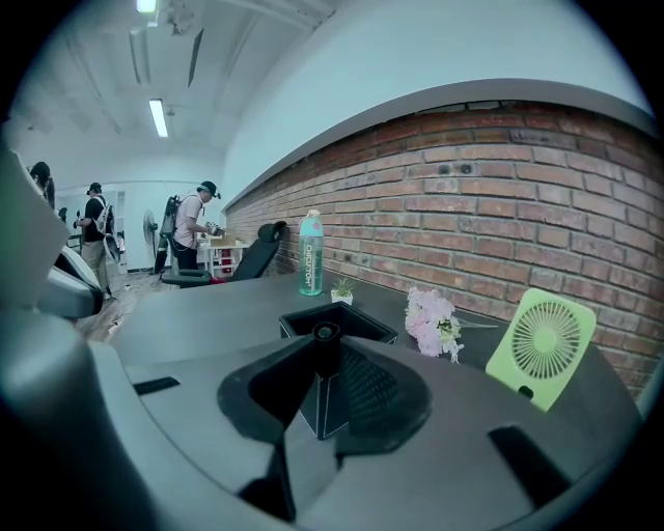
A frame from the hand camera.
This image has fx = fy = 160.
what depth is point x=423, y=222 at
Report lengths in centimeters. 48.9 centimeters
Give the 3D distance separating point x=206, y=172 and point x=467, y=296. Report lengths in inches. 200.1 inches
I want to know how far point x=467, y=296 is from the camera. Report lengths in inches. 15.9 inches
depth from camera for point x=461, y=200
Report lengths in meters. 0.393 meters
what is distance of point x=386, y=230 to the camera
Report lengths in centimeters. 59.7 centimeters
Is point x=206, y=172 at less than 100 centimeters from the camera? no
